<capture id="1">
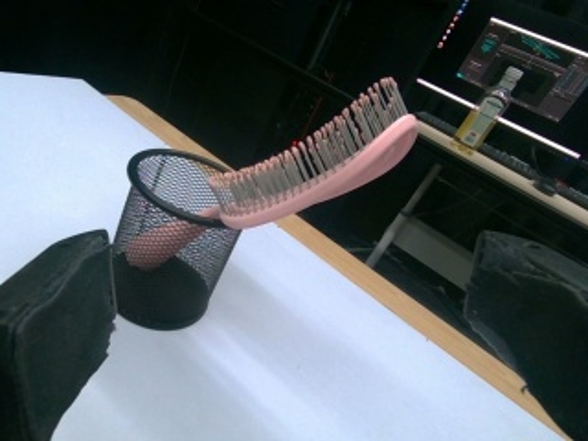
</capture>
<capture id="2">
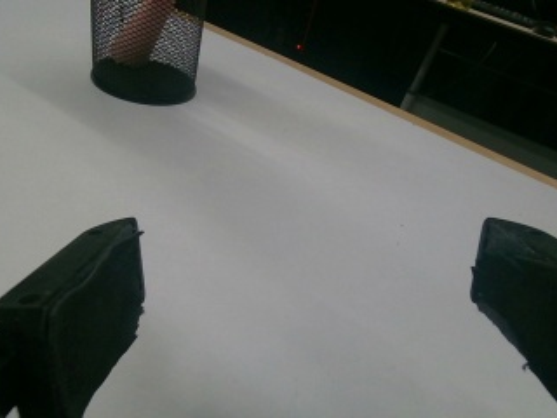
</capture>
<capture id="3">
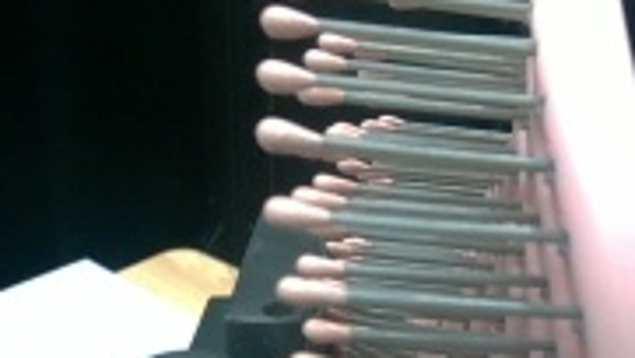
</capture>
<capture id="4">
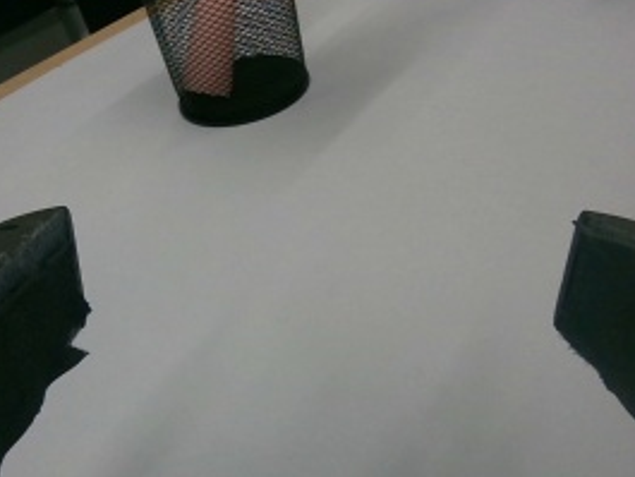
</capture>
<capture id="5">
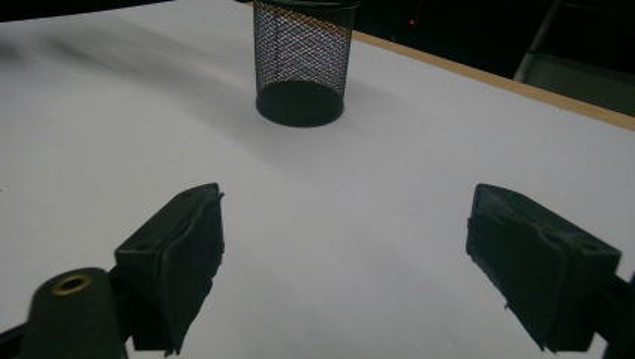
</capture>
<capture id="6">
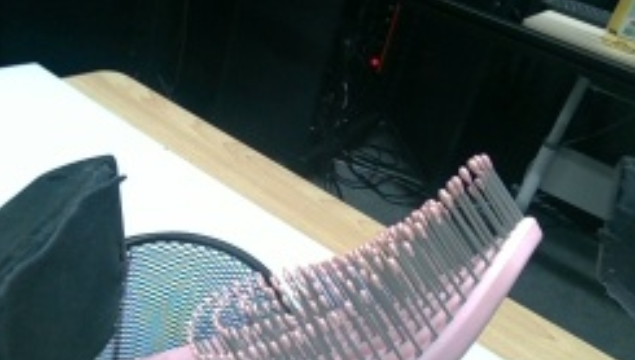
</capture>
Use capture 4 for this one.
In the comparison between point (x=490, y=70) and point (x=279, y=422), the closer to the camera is point (x=279, y=422).
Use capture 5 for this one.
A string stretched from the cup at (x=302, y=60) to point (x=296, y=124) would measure 2.2 in.
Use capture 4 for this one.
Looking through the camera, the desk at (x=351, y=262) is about 8.0 in away.
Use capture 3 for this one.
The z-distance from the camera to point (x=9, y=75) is 51.3 in.
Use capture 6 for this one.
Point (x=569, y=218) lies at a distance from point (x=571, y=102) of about 25.0 in.
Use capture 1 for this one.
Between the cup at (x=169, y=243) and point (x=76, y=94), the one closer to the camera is the cup at (x=169, y=243).
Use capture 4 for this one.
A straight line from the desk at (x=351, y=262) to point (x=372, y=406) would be 2.5 in long.
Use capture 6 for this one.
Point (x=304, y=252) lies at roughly 17.0 in from the camera.
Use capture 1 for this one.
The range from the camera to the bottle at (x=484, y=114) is 45.7 in.
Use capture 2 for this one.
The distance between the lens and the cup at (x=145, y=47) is 10.5 in.
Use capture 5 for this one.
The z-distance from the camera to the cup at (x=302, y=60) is 9.8 in.
